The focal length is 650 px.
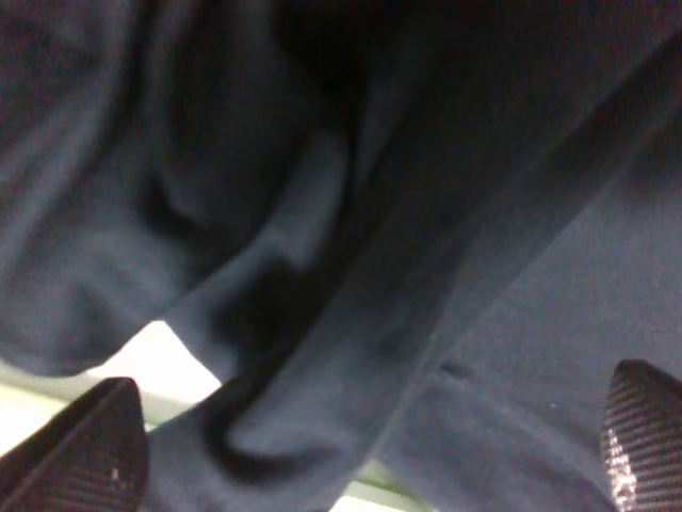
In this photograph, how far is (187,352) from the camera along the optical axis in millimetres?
197

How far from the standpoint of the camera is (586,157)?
146 millimetres

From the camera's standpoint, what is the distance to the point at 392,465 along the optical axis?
219 mm

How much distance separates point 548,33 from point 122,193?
4.21 inches

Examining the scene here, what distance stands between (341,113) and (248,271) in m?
0.049

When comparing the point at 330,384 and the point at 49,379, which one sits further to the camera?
the point at 49,379

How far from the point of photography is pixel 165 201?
0.167 m

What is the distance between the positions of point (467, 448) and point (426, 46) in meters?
0.132

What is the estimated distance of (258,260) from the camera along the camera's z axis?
0.173m

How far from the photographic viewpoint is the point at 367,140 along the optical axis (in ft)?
0.519

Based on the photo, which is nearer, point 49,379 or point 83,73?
point 83,73

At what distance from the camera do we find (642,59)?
0.448 ft

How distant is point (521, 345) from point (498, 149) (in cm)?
7.6

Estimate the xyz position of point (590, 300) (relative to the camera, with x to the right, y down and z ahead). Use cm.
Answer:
(7.1, 1.3, 18.5)

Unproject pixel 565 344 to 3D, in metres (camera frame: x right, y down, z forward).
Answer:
(0.067, 0.027, 0.192)

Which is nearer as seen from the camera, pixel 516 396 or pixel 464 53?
pixel 464 53

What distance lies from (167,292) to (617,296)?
125 mm

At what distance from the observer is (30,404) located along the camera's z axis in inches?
8.02

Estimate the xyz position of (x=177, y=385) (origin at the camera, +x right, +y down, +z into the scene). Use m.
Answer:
(-0.051, 0.042, 0.204)

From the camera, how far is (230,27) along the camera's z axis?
149 millimetres

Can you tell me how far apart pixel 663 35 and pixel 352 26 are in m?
0.066
